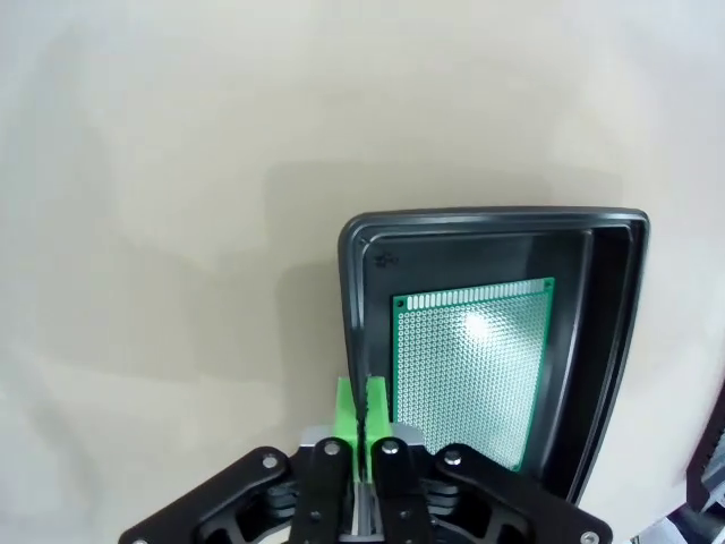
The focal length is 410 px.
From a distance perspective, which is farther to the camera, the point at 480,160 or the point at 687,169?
the point at 687,169

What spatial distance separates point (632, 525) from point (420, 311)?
392 millimetres

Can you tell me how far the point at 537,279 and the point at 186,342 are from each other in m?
0.149

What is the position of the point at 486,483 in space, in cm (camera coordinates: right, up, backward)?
(3.0, -5.0, -8.7)

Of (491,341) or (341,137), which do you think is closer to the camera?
(341,137)

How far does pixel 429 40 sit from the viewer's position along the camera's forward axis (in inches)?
5.27

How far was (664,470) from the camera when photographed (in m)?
0.279

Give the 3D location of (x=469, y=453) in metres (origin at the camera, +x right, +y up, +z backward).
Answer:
(0.028, -0.047, -0.099)

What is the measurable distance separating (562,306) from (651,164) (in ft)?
0.305

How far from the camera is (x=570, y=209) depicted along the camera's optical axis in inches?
5.14

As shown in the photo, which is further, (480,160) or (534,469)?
(534,469)

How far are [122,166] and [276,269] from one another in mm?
70

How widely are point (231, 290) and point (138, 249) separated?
3.9 centimetres

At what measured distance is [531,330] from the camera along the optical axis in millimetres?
177

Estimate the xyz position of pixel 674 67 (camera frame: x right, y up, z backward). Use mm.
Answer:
(175, 117, -157)

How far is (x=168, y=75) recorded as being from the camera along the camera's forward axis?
0.119m

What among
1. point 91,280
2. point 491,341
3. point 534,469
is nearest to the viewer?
point 91,280

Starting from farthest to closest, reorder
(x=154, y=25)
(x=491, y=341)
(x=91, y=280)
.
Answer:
(x=491, y=341), (x=91, y=280), (x=154, y=25)

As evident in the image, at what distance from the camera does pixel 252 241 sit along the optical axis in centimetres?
14.4

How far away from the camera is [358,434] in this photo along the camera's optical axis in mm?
122

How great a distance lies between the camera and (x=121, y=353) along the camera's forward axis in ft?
0.476

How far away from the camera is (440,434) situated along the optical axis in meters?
0.178

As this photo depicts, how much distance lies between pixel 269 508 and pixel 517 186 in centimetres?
14.8
